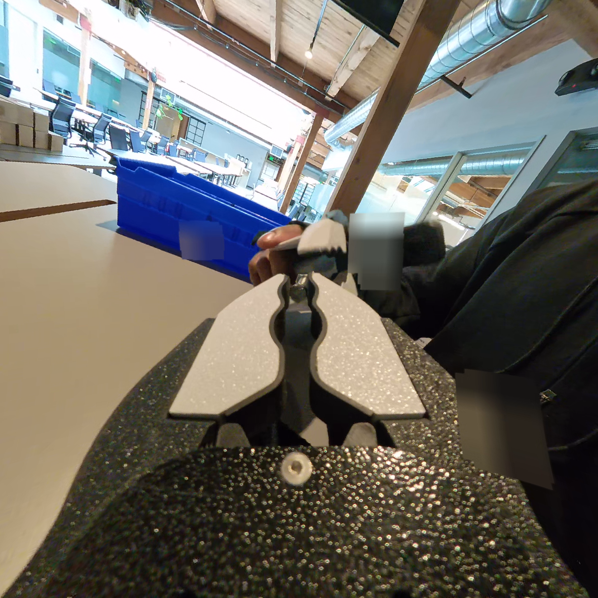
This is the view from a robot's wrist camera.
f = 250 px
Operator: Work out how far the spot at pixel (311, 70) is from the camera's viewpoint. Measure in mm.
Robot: ~4860 millimeters
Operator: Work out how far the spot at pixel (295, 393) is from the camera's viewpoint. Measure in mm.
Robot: ~244 millimeters
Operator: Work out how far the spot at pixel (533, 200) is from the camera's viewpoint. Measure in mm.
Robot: ~349 millimeters
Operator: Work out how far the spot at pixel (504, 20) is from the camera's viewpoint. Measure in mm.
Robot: ~1444 millimeters
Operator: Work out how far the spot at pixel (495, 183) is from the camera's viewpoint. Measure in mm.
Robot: ~3219 millimeters
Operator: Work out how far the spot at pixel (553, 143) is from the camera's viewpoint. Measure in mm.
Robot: ~1825 millimeters
